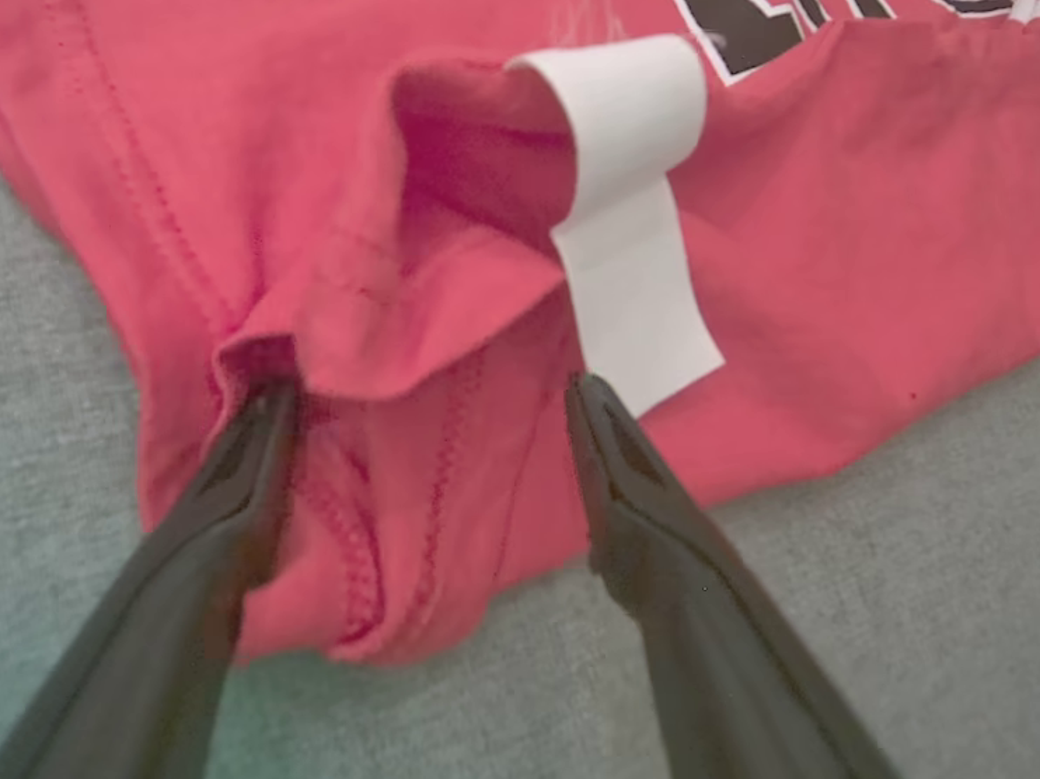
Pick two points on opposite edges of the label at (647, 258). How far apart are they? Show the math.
Actual span ≈ 5.6 cm
Edge pixels: (606, 44), (674, 394)
Span in the image = sqrt((674 - 606)^2 + (394 - 44)^2) = 357 px
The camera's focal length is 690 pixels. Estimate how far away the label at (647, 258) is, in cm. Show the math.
Depth = focal length * actual span / span in the image = 690 * 5.6 / 357 = 10.8 cm
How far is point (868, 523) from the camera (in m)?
0.133
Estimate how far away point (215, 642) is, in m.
0.071
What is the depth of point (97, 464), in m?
0.091
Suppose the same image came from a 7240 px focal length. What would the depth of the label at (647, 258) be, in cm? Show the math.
Depth = focal length * actual span / span in the image = 7240 * 5.6 / 357 = 113.6 cm
